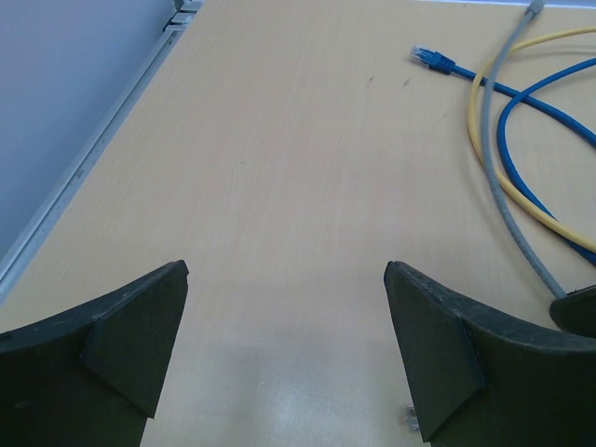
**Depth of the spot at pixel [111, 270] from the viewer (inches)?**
9.7 inches

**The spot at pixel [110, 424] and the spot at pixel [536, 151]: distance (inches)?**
12.6 inches

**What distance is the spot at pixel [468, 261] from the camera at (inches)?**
9.2 inches

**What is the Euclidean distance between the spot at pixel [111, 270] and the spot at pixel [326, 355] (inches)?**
6.1 inches

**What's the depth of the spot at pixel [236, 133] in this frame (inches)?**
12.2 inches

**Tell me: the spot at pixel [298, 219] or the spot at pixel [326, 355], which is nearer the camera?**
The spot at pixel [326, 355]

